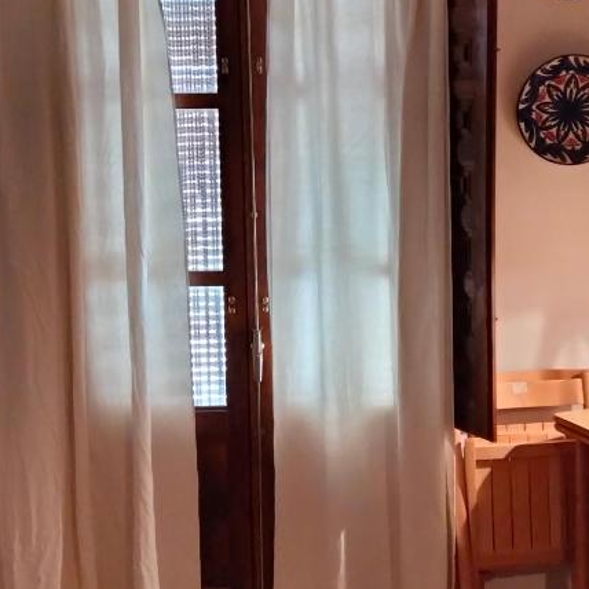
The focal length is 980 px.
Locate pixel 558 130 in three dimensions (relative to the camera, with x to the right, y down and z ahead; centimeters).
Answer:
(73, -46, 271)

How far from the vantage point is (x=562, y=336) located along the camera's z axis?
286cm

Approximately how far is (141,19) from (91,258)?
2.06ft

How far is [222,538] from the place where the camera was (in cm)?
289

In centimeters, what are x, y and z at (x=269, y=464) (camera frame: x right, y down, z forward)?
(-7, 48, 283)

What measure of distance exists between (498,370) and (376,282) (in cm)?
48

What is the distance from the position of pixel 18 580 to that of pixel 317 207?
50.3 inches

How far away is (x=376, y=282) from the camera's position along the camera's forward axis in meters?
2.66

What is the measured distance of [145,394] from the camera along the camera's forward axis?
8.42ft

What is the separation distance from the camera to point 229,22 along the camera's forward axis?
103 inches

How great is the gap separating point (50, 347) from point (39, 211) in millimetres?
358

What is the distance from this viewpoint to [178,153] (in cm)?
257

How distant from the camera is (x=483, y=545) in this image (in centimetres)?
269

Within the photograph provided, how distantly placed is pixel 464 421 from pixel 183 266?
0.86 m

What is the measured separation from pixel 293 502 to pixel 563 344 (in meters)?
0.90

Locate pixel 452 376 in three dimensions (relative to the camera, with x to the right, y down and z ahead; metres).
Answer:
(0.42, 0.22, 2.66)

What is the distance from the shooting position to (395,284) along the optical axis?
263 cm

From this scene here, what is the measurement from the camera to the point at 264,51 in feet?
8.63
